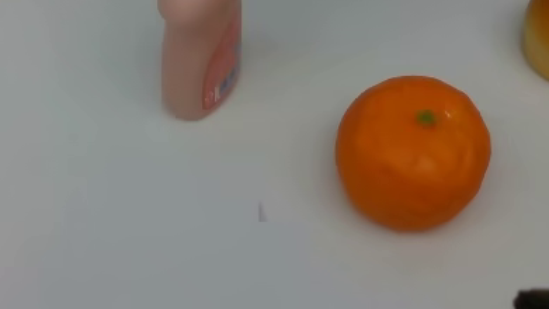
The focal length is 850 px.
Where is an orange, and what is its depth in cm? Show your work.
Pixel: (412, 141)
Edges: (344, 187), (482, 118)
Apparent size = √((482 - 344)² + (187 - 118)²) = 154 px
True size ≈ 7.2 cm
Distance = focal length × true size / apparent size = 850 × 7.2 / 154 = 39.7 cm
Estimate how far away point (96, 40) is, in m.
0.48
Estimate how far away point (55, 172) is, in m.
0.43
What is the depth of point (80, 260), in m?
0.40
